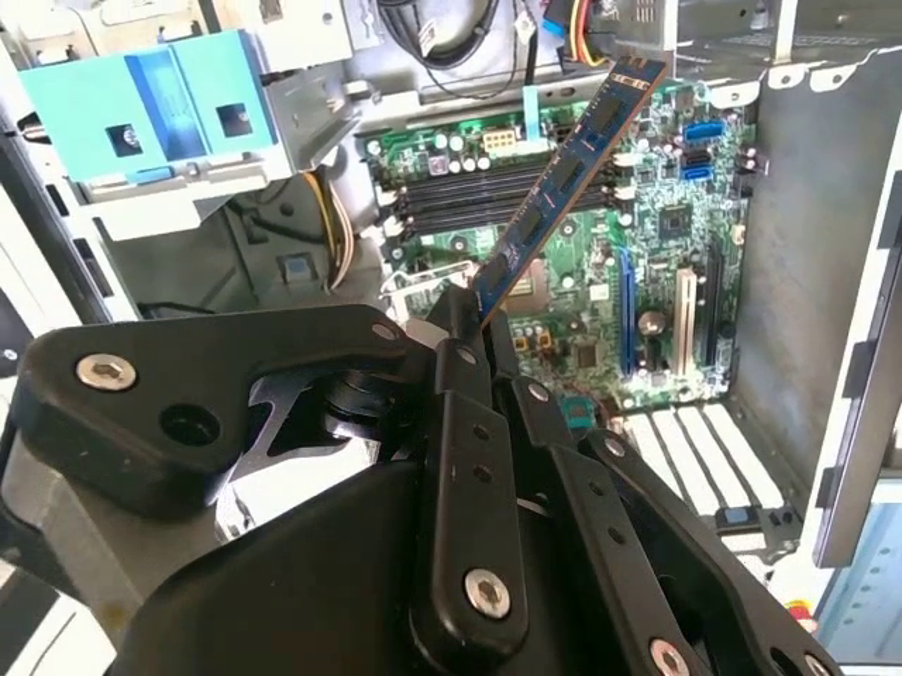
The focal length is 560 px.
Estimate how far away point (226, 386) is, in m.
0.077
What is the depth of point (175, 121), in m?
0.207
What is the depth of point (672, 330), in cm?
41.5
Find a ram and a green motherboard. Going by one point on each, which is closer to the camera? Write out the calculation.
Ram: at (563, 178), depth ≈ 14.0 cm
Green motherboard: at (663, 211), depth ≈ 37.0 cm
Depths: 14.0 < 37.0
Closer to the camera: ram
